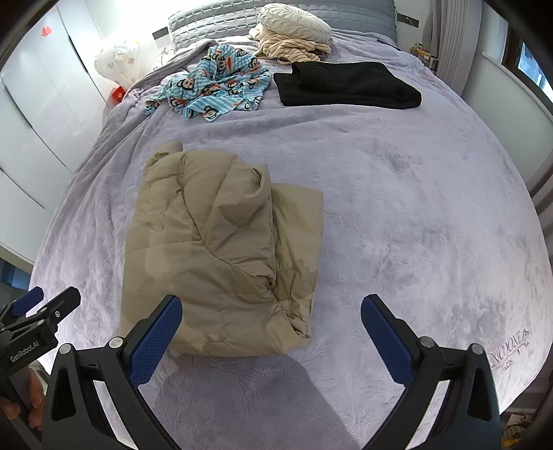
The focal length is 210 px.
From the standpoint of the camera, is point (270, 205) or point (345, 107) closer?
point (270, 205)

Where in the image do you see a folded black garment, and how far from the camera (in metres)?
(349, 84), 0.503 metres

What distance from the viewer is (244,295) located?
0.787ft

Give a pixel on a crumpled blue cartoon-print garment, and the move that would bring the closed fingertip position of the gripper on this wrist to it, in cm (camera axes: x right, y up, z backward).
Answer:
(214, 86), offset (-19.2, 54.5, -44.5)

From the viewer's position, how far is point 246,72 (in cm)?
63.8

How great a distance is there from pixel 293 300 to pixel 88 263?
0.503m

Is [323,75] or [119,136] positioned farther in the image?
[119,136]

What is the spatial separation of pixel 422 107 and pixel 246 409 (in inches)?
36.43

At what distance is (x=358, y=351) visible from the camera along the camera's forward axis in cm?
25.2

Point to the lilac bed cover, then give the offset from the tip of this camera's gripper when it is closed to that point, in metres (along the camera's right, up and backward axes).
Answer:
(414, 225), offset (0.261, 0.057, -0.196)

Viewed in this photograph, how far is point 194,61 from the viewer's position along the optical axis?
83.7 cm

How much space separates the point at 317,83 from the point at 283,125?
203 millimetres

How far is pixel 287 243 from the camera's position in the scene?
11.23 inches

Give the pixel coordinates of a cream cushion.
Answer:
(294,20)

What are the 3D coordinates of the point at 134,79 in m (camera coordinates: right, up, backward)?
(-1.191, 1.373, -1.187)

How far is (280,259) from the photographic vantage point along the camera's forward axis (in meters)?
0.281

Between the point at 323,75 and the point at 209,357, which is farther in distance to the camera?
the point at 323,75

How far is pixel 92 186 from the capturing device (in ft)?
1.644

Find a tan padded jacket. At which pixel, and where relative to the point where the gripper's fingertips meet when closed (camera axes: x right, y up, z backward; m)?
[221, 249], offset (-0.061, 0.021, -0.122)

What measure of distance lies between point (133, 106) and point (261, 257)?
3.335 feet

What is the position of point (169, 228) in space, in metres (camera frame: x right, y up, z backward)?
(-0.137, 0.011, -0.267)

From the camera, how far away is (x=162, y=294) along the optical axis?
0.227 m
